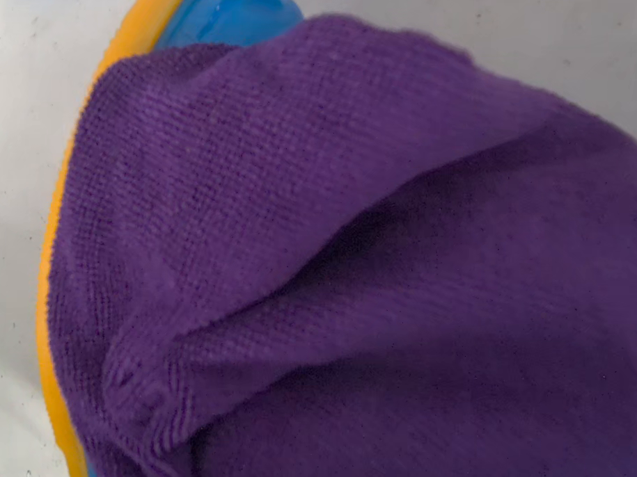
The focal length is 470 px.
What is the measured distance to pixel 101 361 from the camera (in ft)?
0.289

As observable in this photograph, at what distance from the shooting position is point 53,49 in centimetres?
22.3

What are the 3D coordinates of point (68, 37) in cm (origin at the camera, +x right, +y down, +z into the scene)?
(-13.0, -9.8, 21.7)

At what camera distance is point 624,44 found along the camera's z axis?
122 millimetres

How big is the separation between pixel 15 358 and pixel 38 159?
110mm

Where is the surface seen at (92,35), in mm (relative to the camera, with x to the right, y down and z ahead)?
(-111, -94, 208)

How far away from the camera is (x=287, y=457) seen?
3.36 inches

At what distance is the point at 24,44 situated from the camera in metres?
0.236

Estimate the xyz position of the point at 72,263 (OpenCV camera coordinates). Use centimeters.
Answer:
(-5.1, 0.5, 8.9)

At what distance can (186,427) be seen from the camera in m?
0.081

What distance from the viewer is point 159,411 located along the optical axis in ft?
0.265

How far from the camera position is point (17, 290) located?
24.4 centimetres

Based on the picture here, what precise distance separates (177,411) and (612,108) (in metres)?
0.115

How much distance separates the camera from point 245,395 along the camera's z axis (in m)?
0.086
